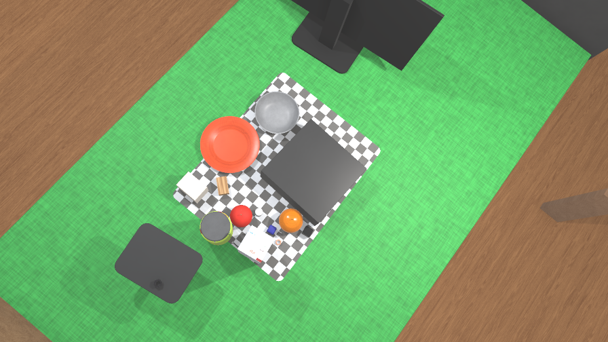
The estimated depth of the block located at [222, 186] from the camera is 5 ft.
Point [526, 202] is more remote from the camera than the box located at [312, 172] by 4 ft.
Of point [581, 310] and the monitor located at [366, 26], the camera is closer to the monitor located at [366, 26].
Of point [181, 298] and point [531, 152], nearest the camera position is point [181, 298].
